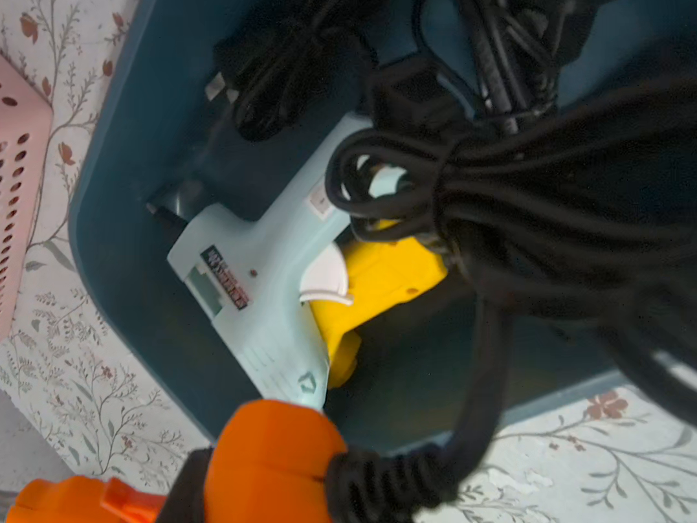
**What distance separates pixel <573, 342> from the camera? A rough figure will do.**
It's roughly 139mm from the lens.

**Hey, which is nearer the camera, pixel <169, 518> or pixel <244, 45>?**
pixel <169, 518>

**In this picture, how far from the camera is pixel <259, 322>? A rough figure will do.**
It's about 182mm away.

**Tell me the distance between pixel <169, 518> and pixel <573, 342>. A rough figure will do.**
My estimate is 117mm.

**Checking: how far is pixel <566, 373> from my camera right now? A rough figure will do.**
Maybe 135mm.

